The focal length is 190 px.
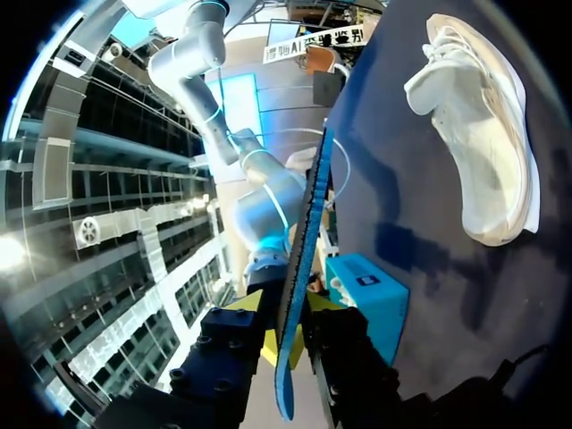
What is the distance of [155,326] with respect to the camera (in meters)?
3.728

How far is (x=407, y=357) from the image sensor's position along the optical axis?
0.304 meters

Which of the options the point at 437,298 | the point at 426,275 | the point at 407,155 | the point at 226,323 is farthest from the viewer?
the point at 407,155

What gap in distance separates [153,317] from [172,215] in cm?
303.4

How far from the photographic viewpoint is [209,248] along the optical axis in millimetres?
6170

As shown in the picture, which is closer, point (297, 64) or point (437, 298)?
point (437, 298)

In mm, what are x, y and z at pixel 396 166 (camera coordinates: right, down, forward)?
(263, -123, 376)

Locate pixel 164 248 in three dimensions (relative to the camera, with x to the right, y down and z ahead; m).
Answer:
(-3.505, 0.846, 4.668)

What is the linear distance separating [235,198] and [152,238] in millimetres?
3212

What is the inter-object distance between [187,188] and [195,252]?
2.313 m

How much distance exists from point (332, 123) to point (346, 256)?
0.624m

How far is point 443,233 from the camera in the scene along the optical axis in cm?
24.1

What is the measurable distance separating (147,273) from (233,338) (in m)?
5.302

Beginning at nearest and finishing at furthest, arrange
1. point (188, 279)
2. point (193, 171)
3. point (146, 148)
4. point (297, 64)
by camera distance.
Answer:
point (297, 64) < point (146, 148) < point (188, 279) < point (193, 171)

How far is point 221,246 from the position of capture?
22.049ft

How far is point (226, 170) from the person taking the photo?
7.031ft

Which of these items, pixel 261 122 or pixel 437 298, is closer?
pixel 437 298

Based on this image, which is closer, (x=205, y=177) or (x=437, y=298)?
(x=437, y=298)

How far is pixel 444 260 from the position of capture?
9.37 inches

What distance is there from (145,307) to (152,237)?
178.0 cm

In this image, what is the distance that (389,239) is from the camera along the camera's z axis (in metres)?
0.454

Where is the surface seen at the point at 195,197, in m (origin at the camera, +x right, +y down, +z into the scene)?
(-3.304, -0.813, 6.447)

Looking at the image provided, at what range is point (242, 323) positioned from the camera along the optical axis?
7.1 cm
